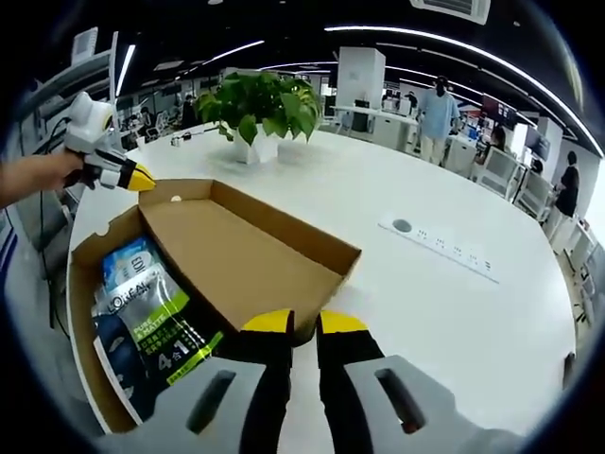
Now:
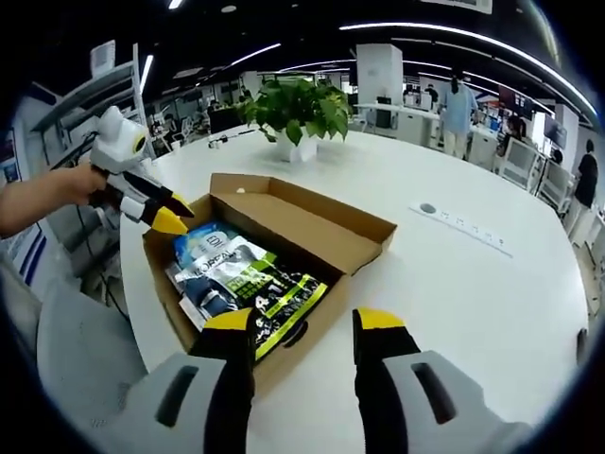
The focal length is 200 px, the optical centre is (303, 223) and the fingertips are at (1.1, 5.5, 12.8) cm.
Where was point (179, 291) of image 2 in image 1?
[94, 327]
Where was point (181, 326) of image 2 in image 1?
[91, 371]
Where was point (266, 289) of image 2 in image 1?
[171, 345]
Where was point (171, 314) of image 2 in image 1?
[81, 356]
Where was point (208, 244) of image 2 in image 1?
[132, 267]
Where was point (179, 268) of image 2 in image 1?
[105, 292]
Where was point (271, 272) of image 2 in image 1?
[179, 323]
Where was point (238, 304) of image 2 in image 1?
[141, 359]
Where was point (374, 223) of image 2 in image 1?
[334, 248]
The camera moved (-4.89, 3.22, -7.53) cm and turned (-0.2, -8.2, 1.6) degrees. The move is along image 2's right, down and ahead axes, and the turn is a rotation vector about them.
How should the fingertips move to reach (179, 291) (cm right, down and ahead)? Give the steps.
Same point in image 1: (94, 327)
Lens distortion: too large to triangulate
Estimated depth: about 24.0 cm
Right of the camera: about -18.3 cm
Down from the camera: about 10.0 cm
Offset = (right, down, depth) - fingertips = (-18.3, 10.0, 24.0) - (1.1, 5.5, 12.8) = (-19.4, 4.5, 11.2) cm
Between the fingers? no
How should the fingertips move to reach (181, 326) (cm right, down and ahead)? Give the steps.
Same point in image 1: (91, 371)
Lens distortion: too large to triangulate
Estimated depth: about 15.2 cm
Right of the camera: about -12.1 cm
Down from the camera: about 10.3 cm
Offset = (right, down, depth) - fingertips = (-12.1, 10.3, 15.2) - (1.1, 5.5, 12.8) = (-13.2, 4.8, 2.4) cm
Between the fingers? no
